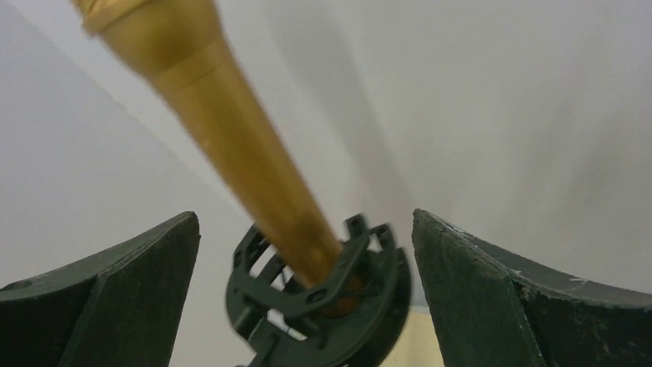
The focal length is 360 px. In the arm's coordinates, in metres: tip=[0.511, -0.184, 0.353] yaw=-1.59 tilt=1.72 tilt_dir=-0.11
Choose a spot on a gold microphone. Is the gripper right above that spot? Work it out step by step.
Gold microphone: pixel (238, 146)
Going straight down, the gripper lands at: (334, 277)
Error right in the picture ≈ -0.006 m
Error up in the picture ≈ 0.024 m
Picture right, in the arm's axes = (cos(yaw), sin(yaw)) = (cos(-1.59), sin(-1.59)) = (-0.019, -1.000)
Picture up, in the arm's axes = (-sin(yaw), cos(yaw)) = (1.000, -0.019)
Move = error right × picture right + error up × picture up = -0.006 × (-0.019, -1.000) + 0.024 × (1.000, -0.019) = (0.024, 0.006) m
New position = tip + move = (0.511, -0.184) + (0.024, 0.006) = (0.535, -0.178) m
Distance to move = √(0.024² + 0.006²) = 0.025 m
Lined up (within 0.02 m)? 0.025 ≥ 0.02, so no
